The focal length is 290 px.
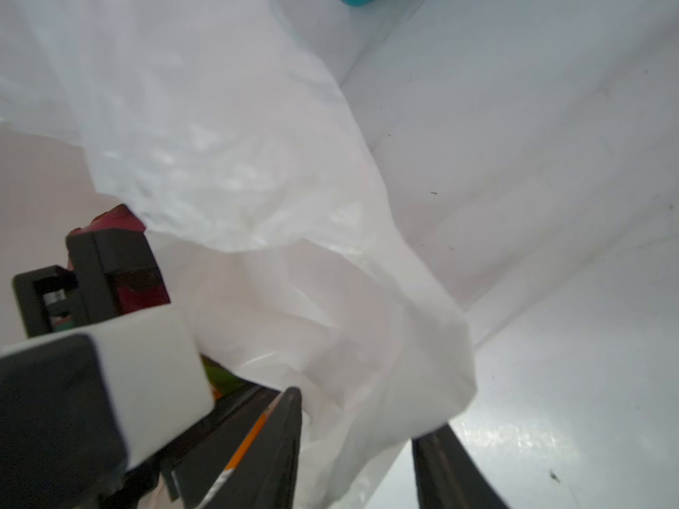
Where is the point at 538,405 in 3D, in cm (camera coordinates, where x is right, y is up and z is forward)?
(10.4, -7.3, 14.7)

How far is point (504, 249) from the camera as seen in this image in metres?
0.15

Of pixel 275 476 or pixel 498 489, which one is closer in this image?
pixel 275 476

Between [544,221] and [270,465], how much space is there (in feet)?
0.51

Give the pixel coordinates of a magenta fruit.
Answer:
[113, 219]

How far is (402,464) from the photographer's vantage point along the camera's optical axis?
0.18 meters

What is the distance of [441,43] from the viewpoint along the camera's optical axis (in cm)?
16.5

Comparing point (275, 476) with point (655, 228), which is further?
point (655, 228)

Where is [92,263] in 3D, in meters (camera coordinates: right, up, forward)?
(-0.105, -0.003, 0.126)

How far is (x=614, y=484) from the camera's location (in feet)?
0.44

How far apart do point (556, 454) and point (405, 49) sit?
0.753 ft

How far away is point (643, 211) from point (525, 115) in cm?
6.9

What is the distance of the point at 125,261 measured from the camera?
0.430 feet

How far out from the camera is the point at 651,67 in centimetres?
12.3

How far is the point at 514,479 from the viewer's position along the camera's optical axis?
153mm

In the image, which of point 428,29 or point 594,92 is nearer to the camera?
point 594,92

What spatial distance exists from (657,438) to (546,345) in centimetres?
5.3

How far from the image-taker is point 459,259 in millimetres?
162
